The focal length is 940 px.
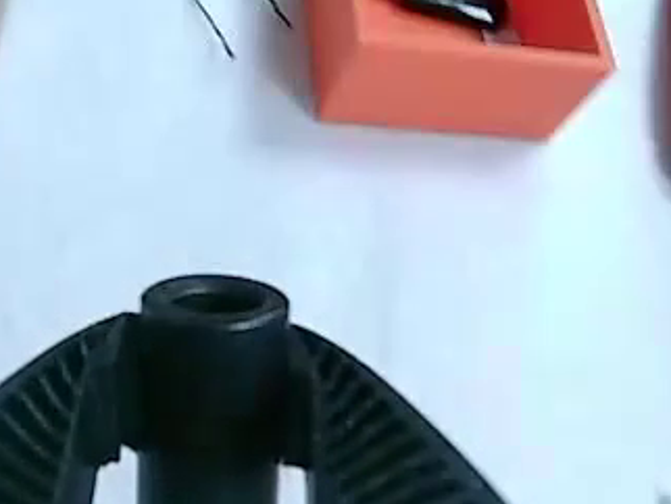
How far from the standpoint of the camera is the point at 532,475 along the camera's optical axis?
1.044ft

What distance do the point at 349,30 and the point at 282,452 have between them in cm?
22.8

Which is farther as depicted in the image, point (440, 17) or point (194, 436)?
point (440, 17)

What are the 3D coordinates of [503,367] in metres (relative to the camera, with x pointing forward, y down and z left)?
(0.335, 0.040, -0.058)

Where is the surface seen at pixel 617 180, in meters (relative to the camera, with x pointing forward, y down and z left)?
(0.394, -0.030, -0.114)

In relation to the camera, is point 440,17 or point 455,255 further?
point 440,17

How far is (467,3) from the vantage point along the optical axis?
399 millimetres

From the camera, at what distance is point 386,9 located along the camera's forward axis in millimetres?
396

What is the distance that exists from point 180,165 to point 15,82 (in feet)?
0.223

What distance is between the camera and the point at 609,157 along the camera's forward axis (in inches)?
15.72

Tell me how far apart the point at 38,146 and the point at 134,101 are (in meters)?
0.041

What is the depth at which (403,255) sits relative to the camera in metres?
0.345

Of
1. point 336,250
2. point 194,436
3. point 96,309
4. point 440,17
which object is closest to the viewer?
point 194,436

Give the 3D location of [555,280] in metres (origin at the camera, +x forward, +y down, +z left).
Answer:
(0.360, 0.010, -0.081)

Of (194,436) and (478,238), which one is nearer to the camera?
(194,436)

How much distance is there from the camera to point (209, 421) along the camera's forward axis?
12.4 cm

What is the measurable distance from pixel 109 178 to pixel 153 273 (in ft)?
0.132

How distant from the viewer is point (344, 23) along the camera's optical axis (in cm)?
34.0

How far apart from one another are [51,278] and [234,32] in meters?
0.132

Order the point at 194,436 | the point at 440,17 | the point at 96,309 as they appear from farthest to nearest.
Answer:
the point at 440,17
the point at 96,309
the point at 194,436

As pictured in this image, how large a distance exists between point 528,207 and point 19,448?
296 millimetres

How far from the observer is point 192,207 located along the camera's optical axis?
328 millimetres

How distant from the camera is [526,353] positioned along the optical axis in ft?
1.118
